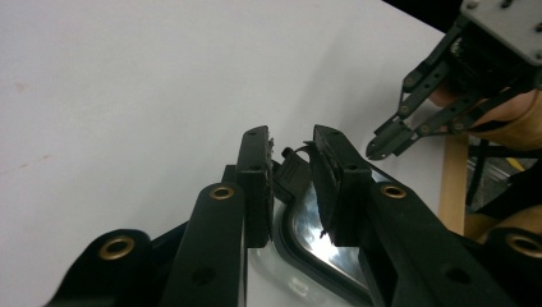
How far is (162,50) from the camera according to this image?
10.96 inches

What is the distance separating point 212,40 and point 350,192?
0.277 m

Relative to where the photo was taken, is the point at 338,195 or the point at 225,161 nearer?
the point at 338,195

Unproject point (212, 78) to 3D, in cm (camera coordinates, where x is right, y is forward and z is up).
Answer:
(-5.9, 27.9, 7.5)

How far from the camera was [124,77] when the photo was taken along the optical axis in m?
0.251

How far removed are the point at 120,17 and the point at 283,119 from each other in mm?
199

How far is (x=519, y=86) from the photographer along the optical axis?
178mm

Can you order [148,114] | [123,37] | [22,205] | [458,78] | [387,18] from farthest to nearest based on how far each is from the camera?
1. [387,18]
2. [123,37]
3. [148,114]
4. [458,78]
5. [22,205]

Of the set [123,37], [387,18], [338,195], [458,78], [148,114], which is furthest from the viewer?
[387,18]

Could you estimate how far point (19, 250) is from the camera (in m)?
0.171

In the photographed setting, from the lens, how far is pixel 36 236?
0.579 ft

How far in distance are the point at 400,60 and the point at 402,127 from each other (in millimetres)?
215

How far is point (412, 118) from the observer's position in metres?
0.334

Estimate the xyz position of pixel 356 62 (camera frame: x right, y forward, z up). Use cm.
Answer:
(10.9, 35.7, 11.8)

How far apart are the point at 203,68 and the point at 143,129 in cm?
9.2

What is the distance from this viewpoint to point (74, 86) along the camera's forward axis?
0.764 ft

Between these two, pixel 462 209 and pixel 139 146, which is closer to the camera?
pixel 139 146

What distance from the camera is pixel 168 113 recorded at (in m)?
0.246

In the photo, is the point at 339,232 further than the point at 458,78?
No

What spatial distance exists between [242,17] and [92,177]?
248 millimetres

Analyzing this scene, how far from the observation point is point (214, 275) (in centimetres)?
5.0

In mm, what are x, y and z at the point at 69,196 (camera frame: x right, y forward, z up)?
(-141, 192, -30)

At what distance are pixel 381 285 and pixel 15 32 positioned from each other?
0.336 metres
